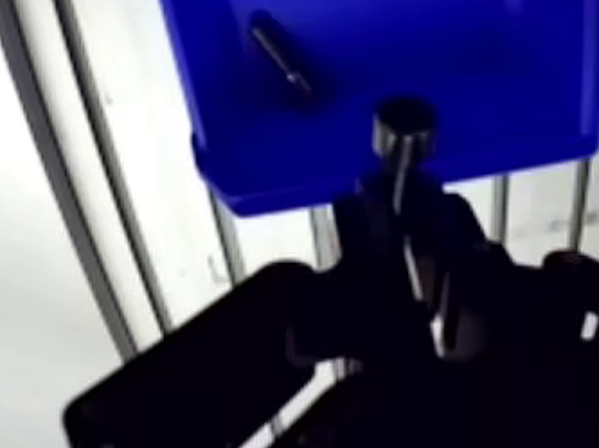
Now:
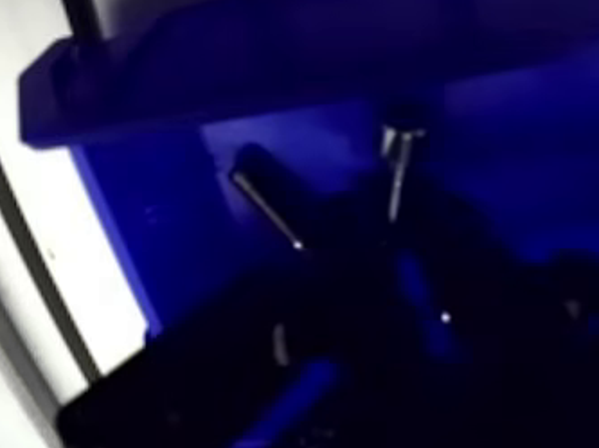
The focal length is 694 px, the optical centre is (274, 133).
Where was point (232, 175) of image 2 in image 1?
[251, 30]
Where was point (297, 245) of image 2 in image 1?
[290, 76]
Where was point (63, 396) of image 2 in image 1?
[96, 228]
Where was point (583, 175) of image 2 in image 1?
[474, 36]
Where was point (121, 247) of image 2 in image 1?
[186, 70]
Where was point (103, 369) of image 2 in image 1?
[133, 197]
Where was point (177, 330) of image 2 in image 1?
on the gripper
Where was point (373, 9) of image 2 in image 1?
out of view
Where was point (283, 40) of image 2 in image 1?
out of view
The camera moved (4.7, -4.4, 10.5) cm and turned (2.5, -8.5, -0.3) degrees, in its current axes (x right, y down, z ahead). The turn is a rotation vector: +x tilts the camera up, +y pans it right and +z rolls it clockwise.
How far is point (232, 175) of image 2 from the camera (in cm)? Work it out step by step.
Match in image 1: (251, 30)
Lens distortion: small
With the camera's turn undone = (251, 30) rotated by (-2.5, 8.5, 0.3) degrees = (355, 60)
Disparity in x = 355 − 232 = 123 px
Pixels from centre = 355 − 274 = 81 px
Depth = (focal length × move right − pixels from centre × move ahead) ÷ disparity = (694 × 4.7 − 81 × 10.5) ÷ 123 = (3261.8 − 850.5) ÷ 123 = 2411.3 ÷ 123 = 19.6 cm
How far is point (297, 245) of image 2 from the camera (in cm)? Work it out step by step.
Match in image 1: (290, 76)
Lens distortion: small
With the camera's turn undone = (290, 76) rotated by (-2.5, 8.5, 0.3) degrees = (394, 106)
Disparity in y = 106 − 245 = -139 px
Pixels from centre = 106 − 133 = -27 px
Depth = (focal length × move down − pixels from centre × move ahead) ÷ disparity = (694 × (-4.4) − (-27) × 10.5) ÷ (-139) = (-3053.6 − (-283.5)) ÷ (-139) = -2770.1 ÷ (-139) = 19.9 cm
